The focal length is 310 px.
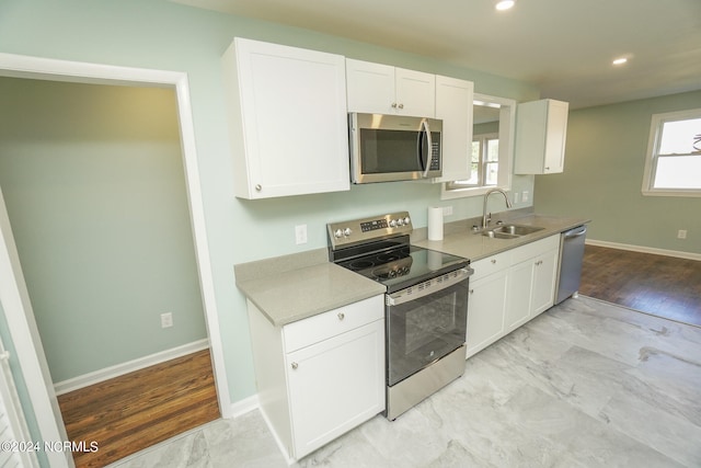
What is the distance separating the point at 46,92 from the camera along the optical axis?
200cm

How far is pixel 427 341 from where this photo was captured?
6.40 ft

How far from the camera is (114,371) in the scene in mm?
2424

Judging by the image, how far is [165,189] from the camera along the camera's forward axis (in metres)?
2.45

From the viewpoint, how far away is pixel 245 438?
6.02 feet

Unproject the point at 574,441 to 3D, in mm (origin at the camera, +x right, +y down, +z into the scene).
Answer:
(1253, 1158, 1729)

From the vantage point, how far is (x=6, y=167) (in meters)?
1.93

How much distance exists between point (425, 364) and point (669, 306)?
3.14m

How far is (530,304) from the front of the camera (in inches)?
112

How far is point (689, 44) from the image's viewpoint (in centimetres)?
248

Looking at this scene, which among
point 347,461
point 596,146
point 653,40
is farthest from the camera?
point 596,146

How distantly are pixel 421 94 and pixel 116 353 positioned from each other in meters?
3.00

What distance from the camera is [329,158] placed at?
1775 millimetres

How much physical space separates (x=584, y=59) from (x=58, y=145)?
4.20 metres

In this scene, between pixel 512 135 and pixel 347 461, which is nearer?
pixel 347 461

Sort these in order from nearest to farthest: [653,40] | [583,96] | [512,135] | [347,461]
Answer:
[347,461] < [653,40] < [512,135] < [583,96]

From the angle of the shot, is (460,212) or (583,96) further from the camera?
(583,96)

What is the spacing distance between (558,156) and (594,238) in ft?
10.6

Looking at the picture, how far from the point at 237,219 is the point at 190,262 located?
108cm

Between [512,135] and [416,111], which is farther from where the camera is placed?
[512,135]

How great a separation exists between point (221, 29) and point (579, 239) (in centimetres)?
370

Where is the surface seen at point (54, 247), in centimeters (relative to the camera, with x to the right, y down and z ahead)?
(-203, 9, 212)

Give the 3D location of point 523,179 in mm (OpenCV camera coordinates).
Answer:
(2046, -650, 3668)
